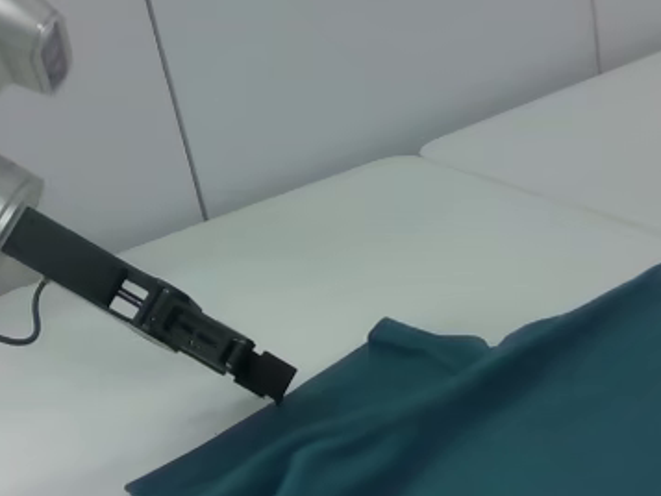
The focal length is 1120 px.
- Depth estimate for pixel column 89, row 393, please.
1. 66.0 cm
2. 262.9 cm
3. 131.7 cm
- 1
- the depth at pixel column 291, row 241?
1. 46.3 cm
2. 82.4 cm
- 2
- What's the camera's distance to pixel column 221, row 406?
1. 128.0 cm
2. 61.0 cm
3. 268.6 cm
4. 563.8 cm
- 2
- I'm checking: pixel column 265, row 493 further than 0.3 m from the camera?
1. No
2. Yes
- 2
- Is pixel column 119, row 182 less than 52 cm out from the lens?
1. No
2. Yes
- 1
